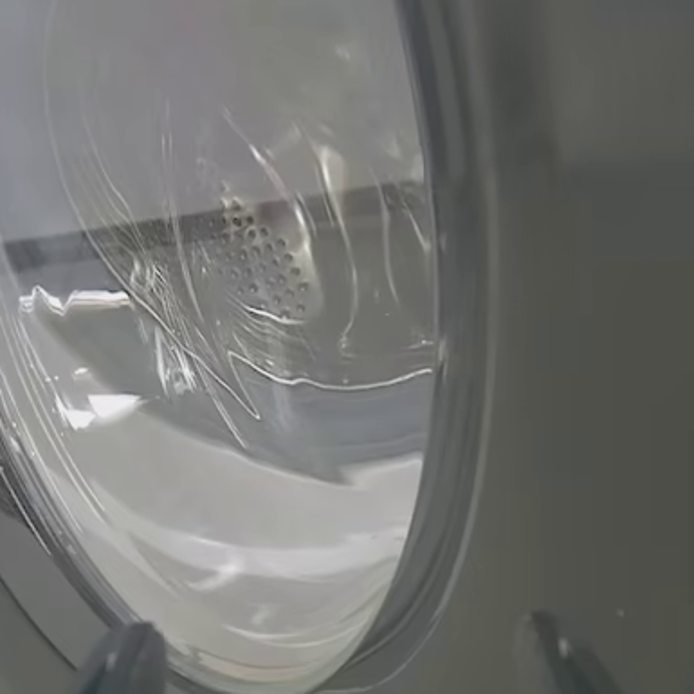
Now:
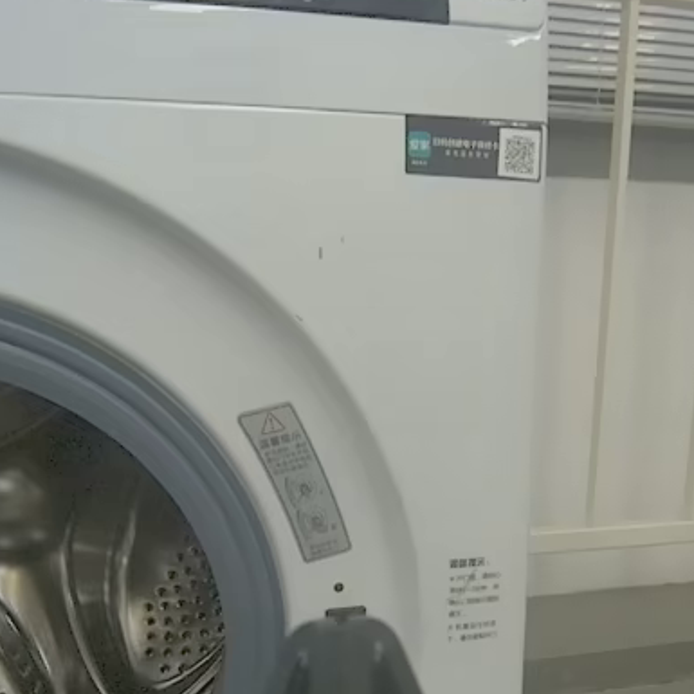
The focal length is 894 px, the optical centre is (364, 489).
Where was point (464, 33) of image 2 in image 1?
out of view
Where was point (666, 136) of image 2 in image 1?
out of view
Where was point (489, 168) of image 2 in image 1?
out of view
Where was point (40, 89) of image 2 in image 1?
out of view
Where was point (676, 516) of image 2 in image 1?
out of view
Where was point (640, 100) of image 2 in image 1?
out of view
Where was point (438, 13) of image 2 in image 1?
out of view
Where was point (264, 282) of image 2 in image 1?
out of view
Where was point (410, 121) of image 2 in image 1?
out of view
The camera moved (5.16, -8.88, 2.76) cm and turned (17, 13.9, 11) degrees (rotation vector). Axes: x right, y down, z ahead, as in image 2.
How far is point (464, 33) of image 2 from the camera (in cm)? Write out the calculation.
Match in image 1: out of view, so can't triangulate
Depth by eye ≈ 38.7 cm
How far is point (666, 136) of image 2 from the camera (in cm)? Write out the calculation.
Match in image 1: out of view, so can't triangulate
Depth by eye ≈ 124.0 cm
